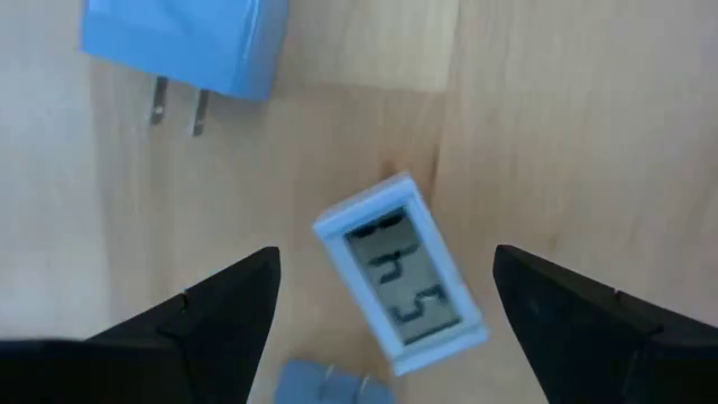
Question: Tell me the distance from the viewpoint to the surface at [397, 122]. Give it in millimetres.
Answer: 121 mm

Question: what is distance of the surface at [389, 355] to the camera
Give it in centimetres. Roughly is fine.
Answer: 13 cm

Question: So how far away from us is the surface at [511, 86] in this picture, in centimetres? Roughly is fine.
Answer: 12 cm

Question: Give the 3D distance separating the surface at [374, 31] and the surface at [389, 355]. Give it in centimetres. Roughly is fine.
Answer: 11 cm

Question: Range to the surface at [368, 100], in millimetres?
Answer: 119 mm

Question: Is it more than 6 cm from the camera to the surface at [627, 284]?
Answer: yes

